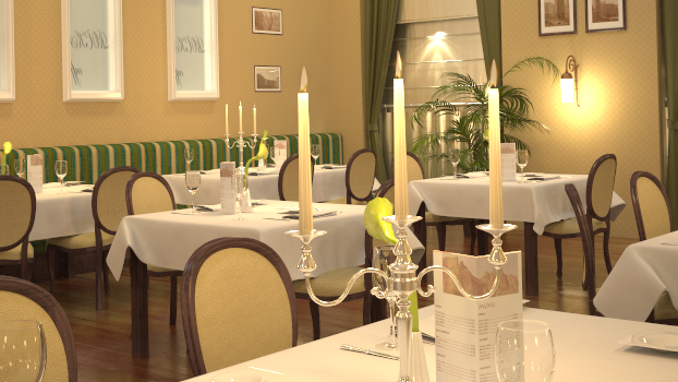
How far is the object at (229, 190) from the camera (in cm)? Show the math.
Edge pixels: (228, 161), (229, 212)
Actual size ≈ 27.9 cm
Size in pixels = √((229 - 228)² + (212 - 161)²) = 51 px
Focal length ≈ 970 px
Depth = focal length · actual size / size in pixels = 970 · 27.9 / 51 = 530.6 cm
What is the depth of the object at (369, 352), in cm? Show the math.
Edge pixels: (341, 346), (398, 357)
Actual size ≈ 13.1 cm
Size in pixels = √((398 - 341)² + (357 - 346)²) = 58 px
Depth = focal length · actual size / size in pixels = 970 · 13.1 / 58 = 219.1 cm
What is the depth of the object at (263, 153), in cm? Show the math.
Edge pixels: (265, 131), (261, 171)
Actual size ≈ 37.1 cm
Size in pixels = √((265 - 261)² + (171 - 131)²) = 40 px
Depth = focal length · actual size / size in pixels = 970 · 37.1 / 40 = 899.7 cm
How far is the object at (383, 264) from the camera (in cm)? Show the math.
Edge pixels: (383, 244), (386, 350)
Actual size ≈ 24.3 cm
Size in pixels = √((386 - 383)² + (350 - 244)²) = 106 px
Depth = focal length · actual size / size in pixels = 970 · 24.3 / 106 = 222.4 cm
